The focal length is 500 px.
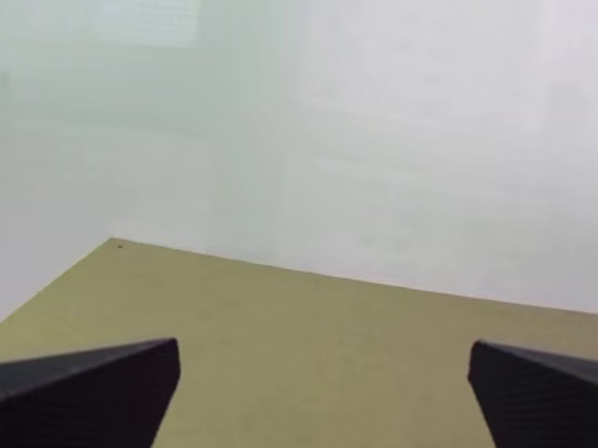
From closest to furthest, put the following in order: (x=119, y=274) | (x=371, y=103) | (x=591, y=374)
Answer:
(x=591, y=374), (x=119, y=274), (x=371, y=103)

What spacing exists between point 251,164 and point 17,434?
51.3 centimetres

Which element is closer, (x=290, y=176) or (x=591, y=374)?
(x=591, y=374)

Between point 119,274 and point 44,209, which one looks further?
point 44,209

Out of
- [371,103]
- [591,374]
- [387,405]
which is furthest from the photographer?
[371,103]

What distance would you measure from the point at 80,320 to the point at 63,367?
354mm

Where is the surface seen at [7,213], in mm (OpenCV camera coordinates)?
(-392, -15, 582)

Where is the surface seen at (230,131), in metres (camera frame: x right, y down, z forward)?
(-0.078, -0.104, 0.549)

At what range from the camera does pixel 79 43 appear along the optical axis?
527mm

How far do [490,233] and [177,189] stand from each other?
1.233ft

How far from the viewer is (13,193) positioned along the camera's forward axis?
575 millimetres

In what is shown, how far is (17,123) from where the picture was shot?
21.77 inches

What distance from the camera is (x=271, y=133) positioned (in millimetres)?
548

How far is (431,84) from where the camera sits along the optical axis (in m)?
0.528

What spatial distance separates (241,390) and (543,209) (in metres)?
0.429

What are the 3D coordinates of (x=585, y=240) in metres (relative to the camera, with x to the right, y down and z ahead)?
(0.371, 0.021, 0.564)

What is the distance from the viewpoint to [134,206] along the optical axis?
573 millimetres

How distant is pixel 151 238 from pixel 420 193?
323 mm

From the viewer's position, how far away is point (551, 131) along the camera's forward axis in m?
0.535

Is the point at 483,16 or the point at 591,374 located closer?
the point at 591,374

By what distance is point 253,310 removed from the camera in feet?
1.516

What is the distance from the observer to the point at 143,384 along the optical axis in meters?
0.089

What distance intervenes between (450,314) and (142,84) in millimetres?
435
